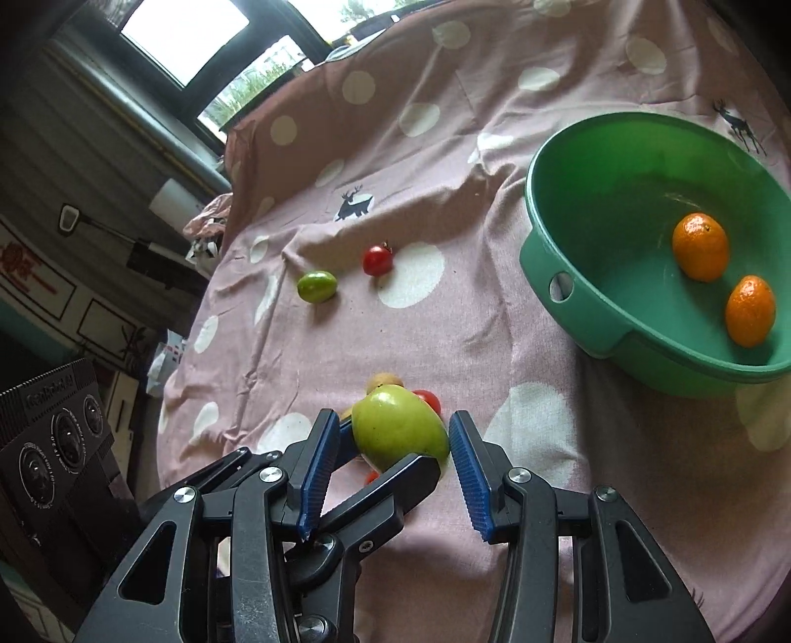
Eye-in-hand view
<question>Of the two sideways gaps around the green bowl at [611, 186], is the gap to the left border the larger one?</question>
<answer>yes</answer>
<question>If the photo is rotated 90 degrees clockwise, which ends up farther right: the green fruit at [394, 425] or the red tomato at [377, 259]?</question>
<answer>the red tomato</answer>
